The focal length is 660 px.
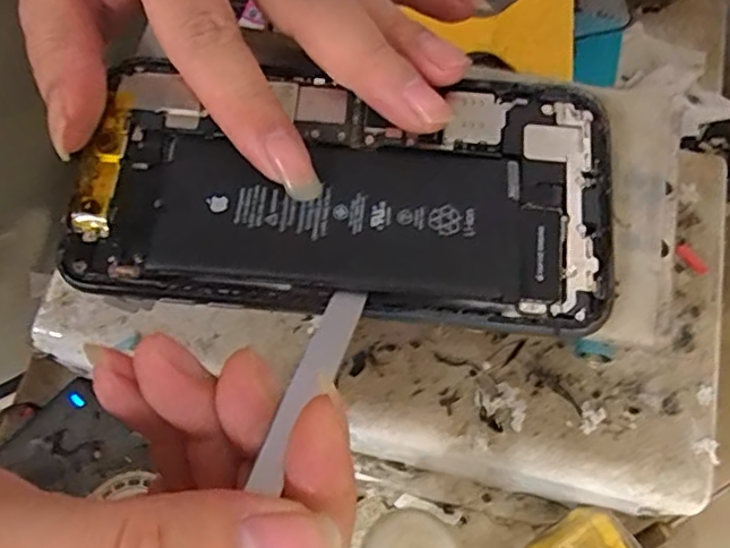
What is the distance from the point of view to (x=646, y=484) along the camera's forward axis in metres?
0.214

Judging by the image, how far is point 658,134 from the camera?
0.654 feet

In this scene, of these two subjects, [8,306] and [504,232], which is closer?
[504,232]

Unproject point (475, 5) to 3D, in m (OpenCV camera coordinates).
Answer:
(0.037, -0.090, 0.222)

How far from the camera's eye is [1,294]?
34.3cm

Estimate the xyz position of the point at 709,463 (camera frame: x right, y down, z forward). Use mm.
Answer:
(111, 61, 214)

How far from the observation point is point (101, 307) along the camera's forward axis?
23.5cm

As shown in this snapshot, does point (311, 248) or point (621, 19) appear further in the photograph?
point (621, 19)

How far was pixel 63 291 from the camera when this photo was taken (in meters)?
0.236

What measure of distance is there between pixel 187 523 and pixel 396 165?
0.112 meters

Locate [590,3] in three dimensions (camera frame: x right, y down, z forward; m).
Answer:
(0.115, -0.137, 0.337)

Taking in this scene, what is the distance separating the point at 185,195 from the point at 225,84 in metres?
0.033

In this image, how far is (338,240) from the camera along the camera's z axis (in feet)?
0.585

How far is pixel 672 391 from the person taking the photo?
224mm

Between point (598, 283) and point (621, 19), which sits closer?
point (598, 283)

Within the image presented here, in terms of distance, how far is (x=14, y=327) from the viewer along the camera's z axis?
0.359 meters

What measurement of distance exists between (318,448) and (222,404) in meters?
0.029

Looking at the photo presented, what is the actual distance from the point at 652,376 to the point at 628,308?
6.0 cm

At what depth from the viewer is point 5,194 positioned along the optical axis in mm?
321

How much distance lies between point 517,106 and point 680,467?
0.416 ft

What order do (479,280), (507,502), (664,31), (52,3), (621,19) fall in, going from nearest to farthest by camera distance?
(479,280) → (52,3) → (507,502) → (621,19) → (664,31)

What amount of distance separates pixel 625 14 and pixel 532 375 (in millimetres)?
207

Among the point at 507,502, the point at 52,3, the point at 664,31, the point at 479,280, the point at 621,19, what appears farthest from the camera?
the point at 664,31
